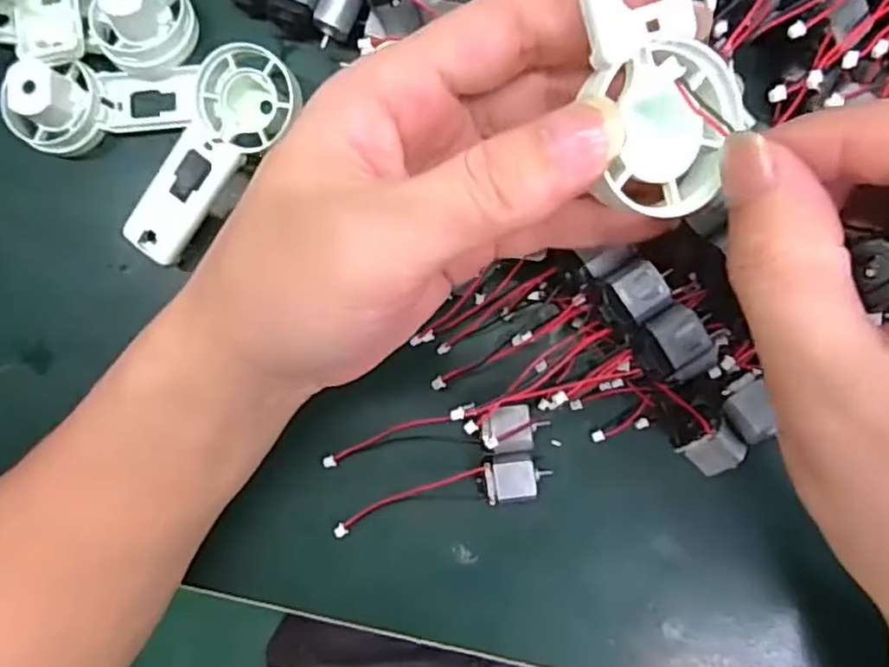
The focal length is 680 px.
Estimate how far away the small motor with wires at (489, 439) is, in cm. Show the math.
Edge pixels: (322, 458), (532, 438)
Physical span ≈ 8.4 cm
Apparent span = √((532 − 322)² + (458 − 438)²) = 211 px
Depth = focal length × physical span / apparent span = 680 × 8.4 / 211 = 27.1 cm
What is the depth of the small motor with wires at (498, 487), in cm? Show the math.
Edge pixels: (355, 513), (551, 473)
Physical span ≈ 8.0 cm
Apparent span = √((551 − 355)² + (513 − 473)²) = 200 px
Depth = focal length × physical span / apparent span = 680 × 8.0 / 200 = 27.2 cm
